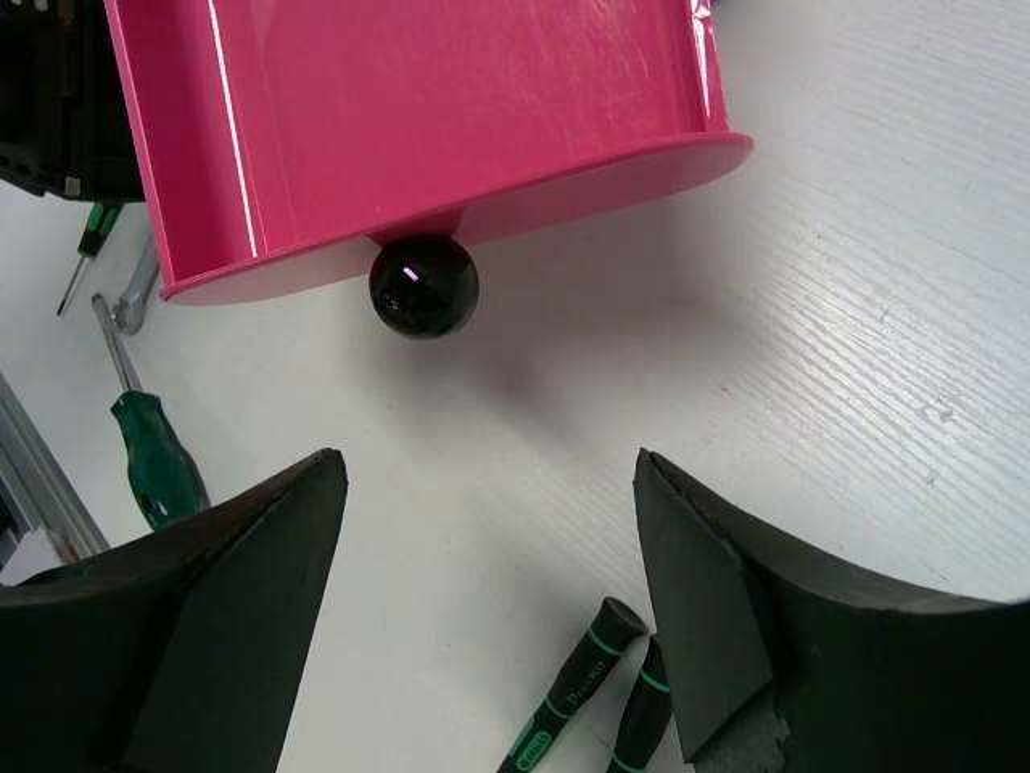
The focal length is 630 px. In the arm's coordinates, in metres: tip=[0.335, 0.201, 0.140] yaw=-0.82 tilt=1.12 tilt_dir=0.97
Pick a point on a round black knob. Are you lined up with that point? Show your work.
Round black knob: pixel (424, 281)
Going straight down, the gripper lands at: (625, 487)
Gap right in the picture ≈ -0.018 m
Gap up in the picture ≈ 0.048 m
Picture right, in the arm's axes = (cos(yaw), sin(yaw)) = (cos(-0.82), sin(-0.82)) = (0.682, -0.731)
Picture up, in the arm's axes = (-sin(yaw), cos(yaw)) = (0.731, 0.682)
Move = gap right × picture right + gap up × picture up = -0.018 × (0.682, -0.731) + 0.048 × (0.731, 0.682) = (0.023, 0.046) m
Goal = tip + move = (0.335, 0.201) + (0.023, 0.046) = (0.358, 0.247) m
Distance to move = √(0.023² + 0.046²) = 0.051 m
Lined up (within 0.02 m)? 0.051 ≥ 0.02, so no
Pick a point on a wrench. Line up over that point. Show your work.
Wrench: pixel (131, 306)
Going straight down, the gripper lands at: (625, 487)
Gap right in the picture ≈ -0.328 m
Gap up in the picture ≈ 0.122 m
Picture right, in the arm's axes = (cos(yaw), sin(yaw)) = (cos(-0.82), sin(-0.82)) = (0.682, -0.731)
Picture up, in the arm's axes = (-sin(yaw), cos(yaw)) = (0.731, 0.682)
Move = gap right × picture right + gap up × picture up = -0.328 × (0.682, -0.731) + 0.122 × (0.731, 0.682) = (-0.135, 0.323) m
Goal = tip + move = (0.335, 0.201) + (-0.135, 0.323) = (0.200, 0.524) m
Distance to move = √((-0.135)² + 0.323²) = 0.350 m
Already lined up (within 0.02 m)? 0.350 ≥ 0.02, so no
